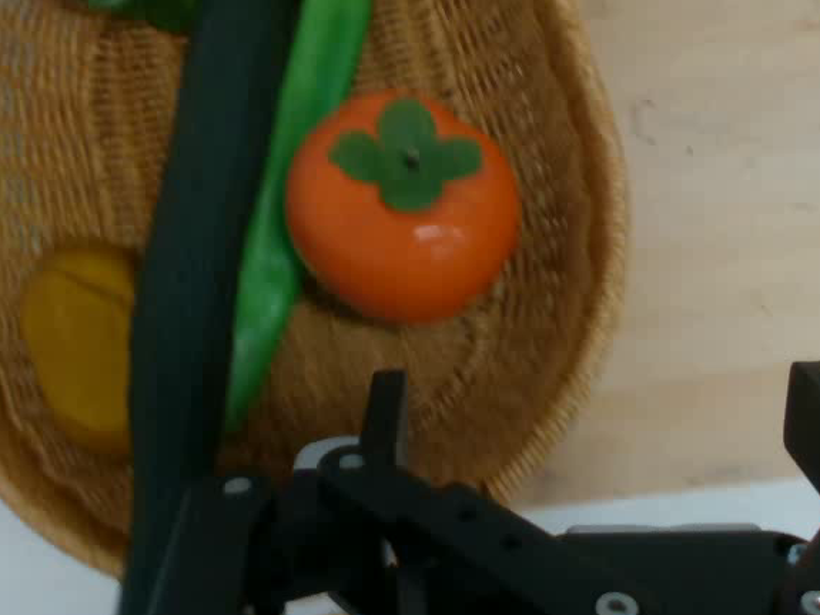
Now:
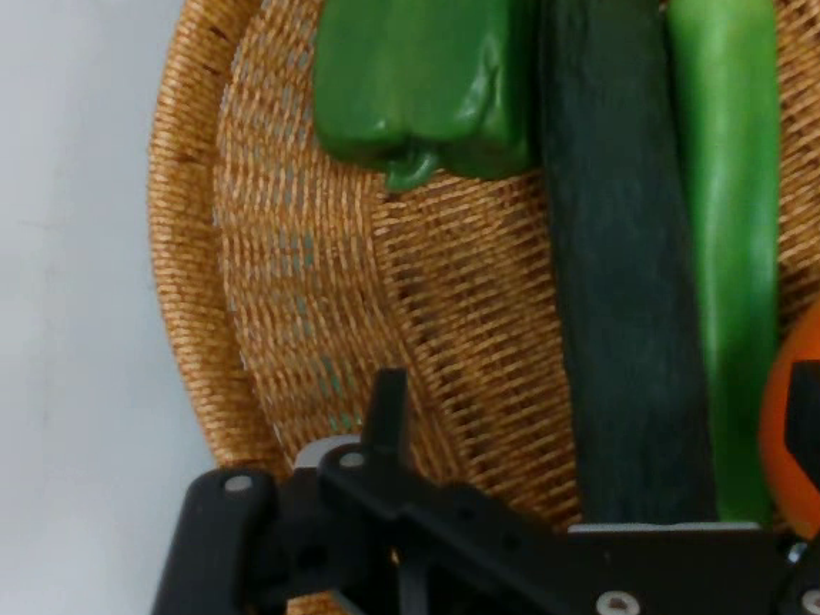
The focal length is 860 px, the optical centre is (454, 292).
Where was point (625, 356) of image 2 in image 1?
[207, 119]
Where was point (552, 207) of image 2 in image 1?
[193, 30]
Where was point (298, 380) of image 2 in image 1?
out of view
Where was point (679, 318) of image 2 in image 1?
[251, 107]
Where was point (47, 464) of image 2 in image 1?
out of view
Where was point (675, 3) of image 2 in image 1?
out of view
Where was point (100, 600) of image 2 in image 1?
out of view
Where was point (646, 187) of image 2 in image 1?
[252, 24]
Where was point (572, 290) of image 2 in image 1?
[187, 78]
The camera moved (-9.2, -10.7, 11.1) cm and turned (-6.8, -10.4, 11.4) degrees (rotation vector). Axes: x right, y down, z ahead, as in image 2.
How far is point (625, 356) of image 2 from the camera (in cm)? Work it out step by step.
In image 1: (207, 119)
Lens distortion: small
With the camera's turn undone = (207, 119) rotated by (6.8, 10.4, -11.4) degrees = (325, 56)
Parallax in x = 325 − 625 = -300 px
Pixels from centre = 325 − 454 = -129 px
Depth = (focal length × move right − pixels from centre × move ahead) ÷ parallax = (860 × (-9.2) − (-129) × 11.1) ÷ (-300) = (-7912 − (-1431.9)) ÷ (-300) = -6480.1 ÷ (-300) = 21.6 cm
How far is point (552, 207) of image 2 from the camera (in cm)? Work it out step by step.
In image 1: (193, 30)
Lens distortion: small
With the camera's turn undone = (193, 30) rotated by (6.8, 10.4, -11.4) degrees = (293, -29)
Parallax in x = 293 − 552 = -259 px
Pixels from centre = 293 − 454 = -161 px
Depth = (focal length × move right − pixels from centre × move ahead) ÷ parallax = (860 × (-9.2) − (-161) × 11.1) ÷ (-259) = (-7912 − (-1787.1)) ÷ (-259) = -6124.9 ÷ (-259) = 23.6 cm
